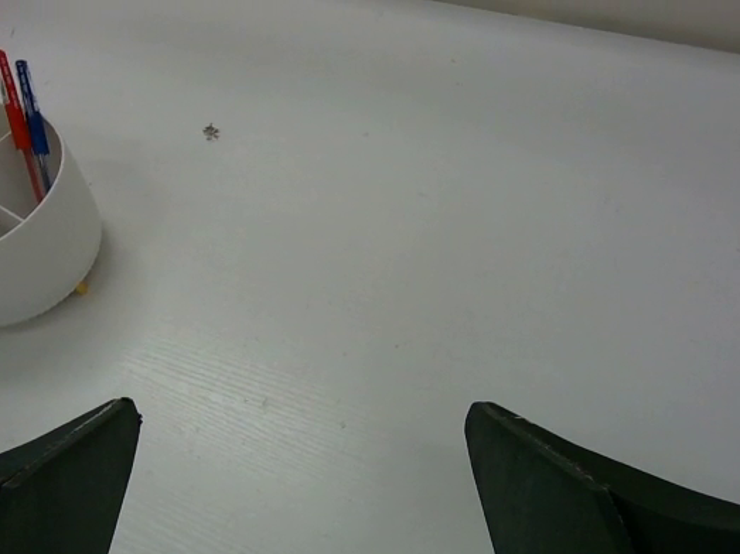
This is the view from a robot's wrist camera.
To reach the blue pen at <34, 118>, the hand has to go left.
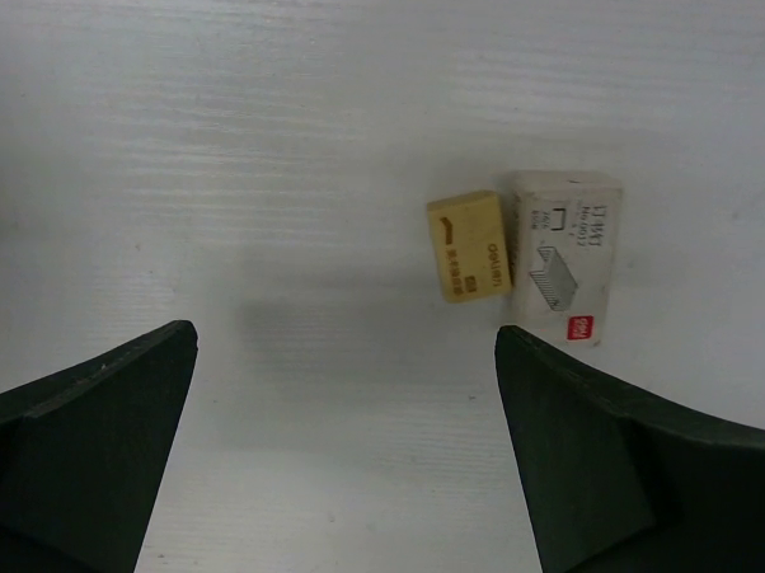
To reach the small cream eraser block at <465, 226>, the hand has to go right.
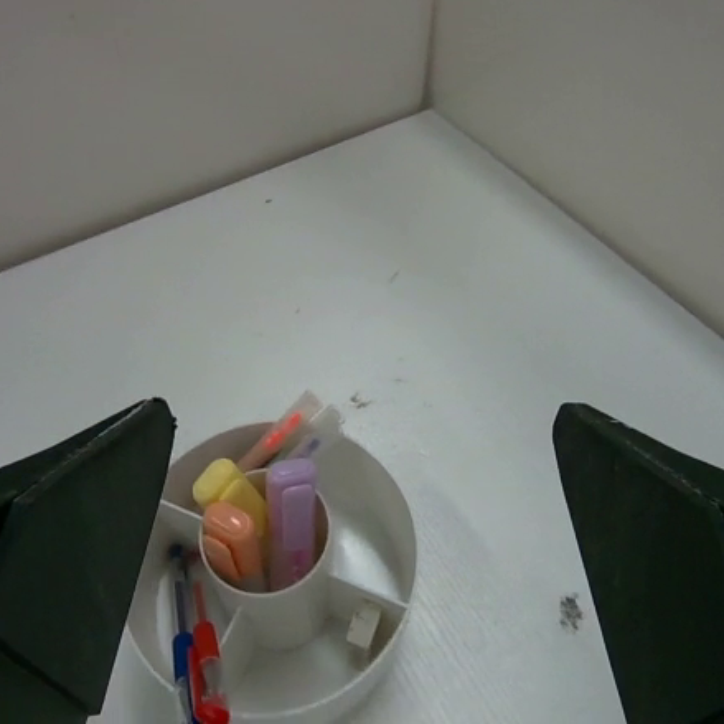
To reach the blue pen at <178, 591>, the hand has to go left.
